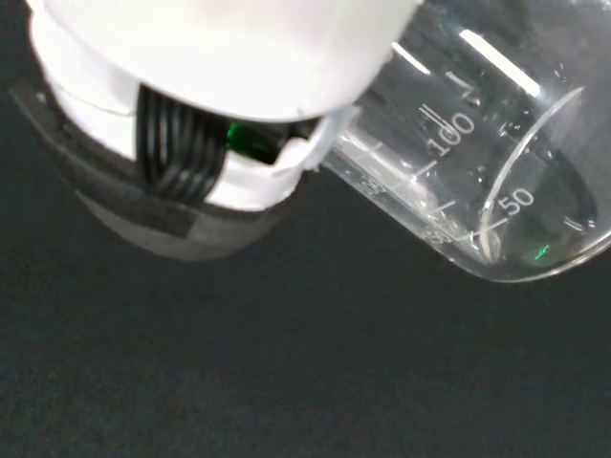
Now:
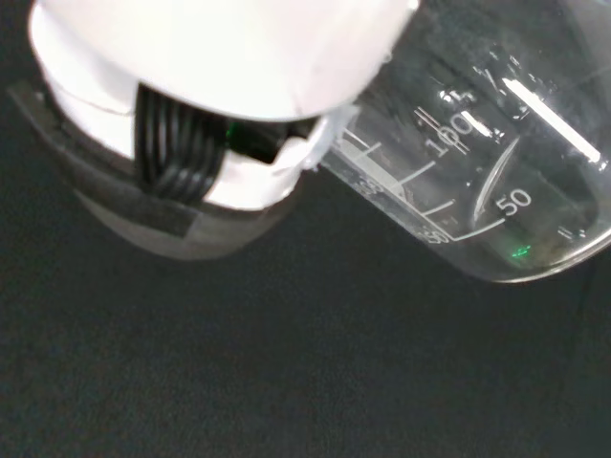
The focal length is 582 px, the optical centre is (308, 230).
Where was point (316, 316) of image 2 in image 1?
[365, 333]
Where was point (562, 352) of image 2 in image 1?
out of view
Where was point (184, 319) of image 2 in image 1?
[226, 343]
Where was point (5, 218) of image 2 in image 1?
[47, 253]
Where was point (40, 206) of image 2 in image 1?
[80, 238]
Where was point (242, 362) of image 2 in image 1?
[290, 386]
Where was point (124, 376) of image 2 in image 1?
[170, 404]
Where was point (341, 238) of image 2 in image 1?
[386, 250]
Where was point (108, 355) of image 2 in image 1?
[152, 383]
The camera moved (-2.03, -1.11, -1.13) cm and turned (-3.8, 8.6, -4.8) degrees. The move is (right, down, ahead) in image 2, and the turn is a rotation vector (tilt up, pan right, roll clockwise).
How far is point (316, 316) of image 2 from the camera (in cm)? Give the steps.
In image 1: (365, 333)
Lens distortion: small
Without the rotation = (365, 333) rotated by (3.8, -8.6, 4.8) degrees = (270, 294)
Disparity in x = 270 − 316 = -46 px
Pixels from centre = 270 − 308 = -38 px
Depth = (focal length × move right − pixels from centre × move ahead) / disparity = (582 × (-2.03) − (-38) × (-1.13)) / (-46) = (-1181.46 − 42.94) / (-46) = -1224.4 / (-46) = 26.6 cm
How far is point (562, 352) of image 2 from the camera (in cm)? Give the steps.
In image 1: out of view, so can't triangulate
Depth ≈ 32.0 cm
